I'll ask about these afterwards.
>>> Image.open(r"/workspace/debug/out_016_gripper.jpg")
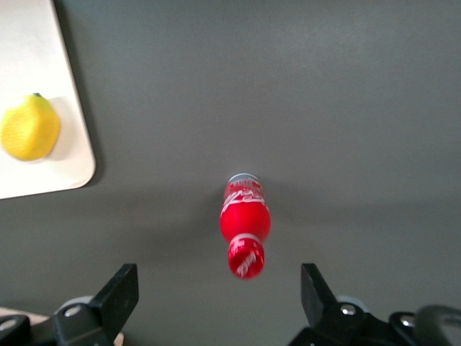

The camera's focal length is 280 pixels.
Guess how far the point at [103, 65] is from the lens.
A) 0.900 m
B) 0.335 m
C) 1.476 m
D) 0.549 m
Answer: B)
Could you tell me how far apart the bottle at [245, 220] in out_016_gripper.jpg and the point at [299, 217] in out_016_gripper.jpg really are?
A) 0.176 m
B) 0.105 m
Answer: A)
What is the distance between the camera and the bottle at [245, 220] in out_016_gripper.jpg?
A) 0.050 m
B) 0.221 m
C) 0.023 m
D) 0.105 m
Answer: B)
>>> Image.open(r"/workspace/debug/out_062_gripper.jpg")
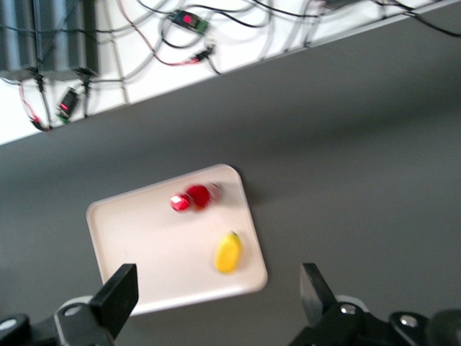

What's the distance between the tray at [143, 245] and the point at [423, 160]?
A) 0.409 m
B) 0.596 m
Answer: B)
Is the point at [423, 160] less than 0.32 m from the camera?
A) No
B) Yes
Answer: A)
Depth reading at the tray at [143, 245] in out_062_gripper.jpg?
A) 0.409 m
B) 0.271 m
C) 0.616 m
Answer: C)
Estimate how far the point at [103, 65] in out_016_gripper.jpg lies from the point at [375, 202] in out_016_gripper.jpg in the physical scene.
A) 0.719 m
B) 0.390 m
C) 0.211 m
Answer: B)
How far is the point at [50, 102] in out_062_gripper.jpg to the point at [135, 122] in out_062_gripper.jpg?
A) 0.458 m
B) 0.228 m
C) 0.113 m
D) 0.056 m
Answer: B)
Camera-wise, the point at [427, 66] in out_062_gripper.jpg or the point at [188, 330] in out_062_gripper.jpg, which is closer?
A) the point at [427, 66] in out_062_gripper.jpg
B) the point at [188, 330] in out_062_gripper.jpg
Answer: A)
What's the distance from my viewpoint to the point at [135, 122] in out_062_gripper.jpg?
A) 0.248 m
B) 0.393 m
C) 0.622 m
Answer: C)
